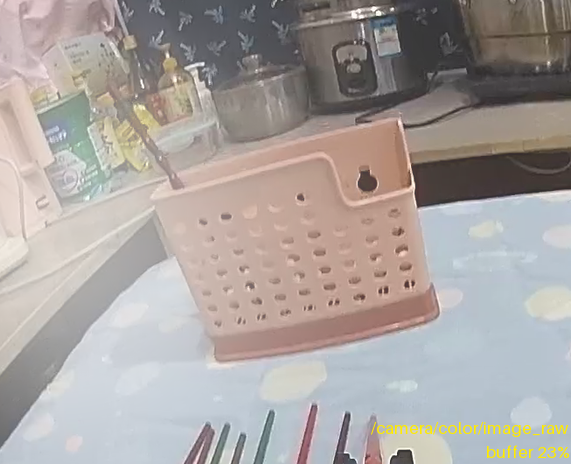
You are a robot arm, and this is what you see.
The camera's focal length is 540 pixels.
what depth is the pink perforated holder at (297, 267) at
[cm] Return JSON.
{"result_cm": 39.2}
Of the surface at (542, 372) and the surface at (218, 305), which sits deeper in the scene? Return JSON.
{"result": "surface at (218, 305)"}
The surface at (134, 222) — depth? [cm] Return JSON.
{"result_cm": 65.1}
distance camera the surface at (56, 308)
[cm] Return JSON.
{"result_cm": 54.2}
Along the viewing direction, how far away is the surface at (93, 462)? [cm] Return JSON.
{"result_cm": 36.7}
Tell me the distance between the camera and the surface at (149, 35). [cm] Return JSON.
{"result_cm": 138.0}
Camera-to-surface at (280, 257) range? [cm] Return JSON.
{"result_cm": 39.0}
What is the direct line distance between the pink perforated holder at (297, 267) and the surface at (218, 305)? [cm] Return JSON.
{"result_cm": 7.4}
